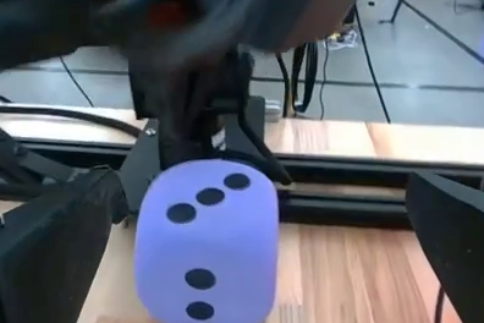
i need the depth for the purple die
[meters]
0.211 meters
Tell me which way, left or right, the TCP should go for the purple die.
left
